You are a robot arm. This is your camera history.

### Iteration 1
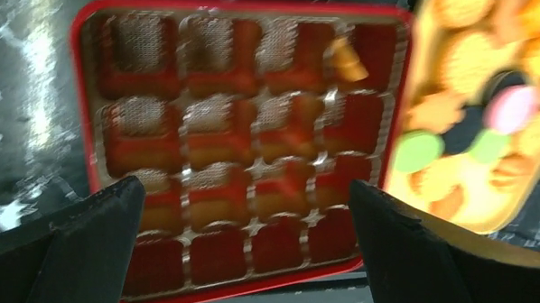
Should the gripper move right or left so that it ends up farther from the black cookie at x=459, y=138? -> Left.
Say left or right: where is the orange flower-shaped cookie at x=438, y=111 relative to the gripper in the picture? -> Right.

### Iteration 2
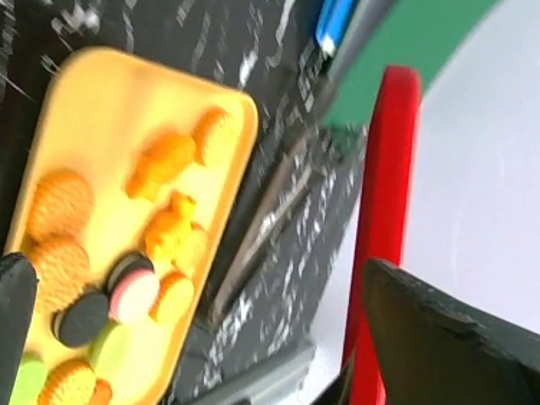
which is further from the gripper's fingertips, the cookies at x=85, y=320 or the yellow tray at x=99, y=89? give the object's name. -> The cookies.
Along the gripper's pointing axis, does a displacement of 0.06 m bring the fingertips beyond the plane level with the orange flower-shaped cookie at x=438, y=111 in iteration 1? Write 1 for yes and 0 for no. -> 0
